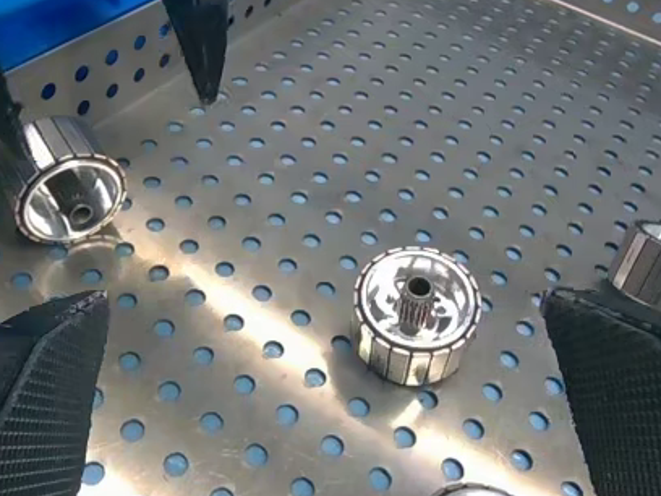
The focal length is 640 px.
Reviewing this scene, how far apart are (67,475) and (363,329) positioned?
12.6 centimetres

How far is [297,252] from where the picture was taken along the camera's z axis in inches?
9.14

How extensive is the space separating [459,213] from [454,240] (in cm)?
1.6

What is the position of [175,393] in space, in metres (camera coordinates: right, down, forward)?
(-0.046, 0.044, 0.189)

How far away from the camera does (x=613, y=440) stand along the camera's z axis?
0.088 metres

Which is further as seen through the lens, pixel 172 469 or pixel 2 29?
pixel 2 29

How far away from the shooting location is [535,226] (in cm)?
27.2

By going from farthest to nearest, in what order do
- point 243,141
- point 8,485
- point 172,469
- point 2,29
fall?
point 243,141 → point 2,29 → point 172,469 → point 8,485

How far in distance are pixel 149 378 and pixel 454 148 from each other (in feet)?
0.570

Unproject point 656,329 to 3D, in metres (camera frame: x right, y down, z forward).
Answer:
(0.039, 0.010, 0.081)

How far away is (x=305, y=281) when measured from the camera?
0.225 meters

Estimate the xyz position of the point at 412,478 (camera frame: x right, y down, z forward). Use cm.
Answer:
(2.3, 6.6, 18.7)

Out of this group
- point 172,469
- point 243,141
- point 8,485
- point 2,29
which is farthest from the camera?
point 243,141

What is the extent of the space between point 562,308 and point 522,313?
139 millimetres

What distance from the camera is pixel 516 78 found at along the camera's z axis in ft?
1.141

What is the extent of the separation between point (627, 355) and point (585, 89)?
0.999 feet

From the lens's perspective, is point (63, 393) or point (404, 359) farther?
point (404, 359)

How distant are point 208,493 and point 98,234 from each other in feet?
0.323

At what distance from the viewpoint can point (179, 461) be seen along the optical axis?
174 mm

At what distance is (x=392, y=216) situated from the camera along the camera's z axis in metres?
0.258

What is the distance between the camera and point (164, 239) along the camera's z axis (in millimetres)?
223

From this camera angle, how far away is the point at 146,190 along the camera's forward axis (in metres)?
0.235

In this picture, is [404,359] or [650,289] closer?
[404,359]
